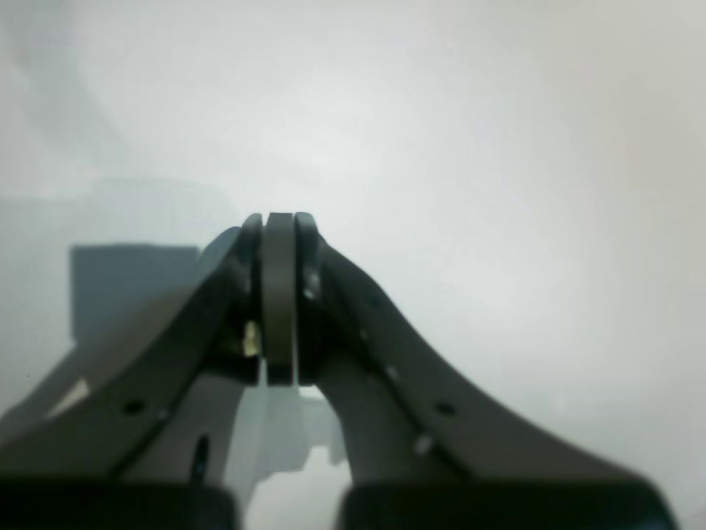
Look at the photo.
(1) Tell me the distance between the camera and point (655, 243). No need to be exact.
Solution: 181 mm
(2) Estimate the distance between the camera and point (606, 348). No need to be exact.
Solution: 185 mm
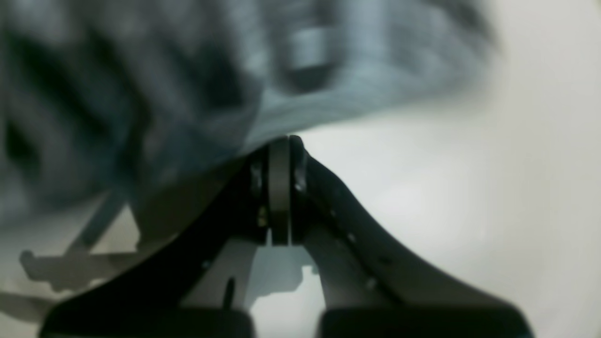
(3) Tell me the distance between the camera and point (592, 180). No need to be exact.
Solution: 160 mm
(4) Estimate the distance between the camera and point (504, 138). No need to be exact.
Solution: 149 mm
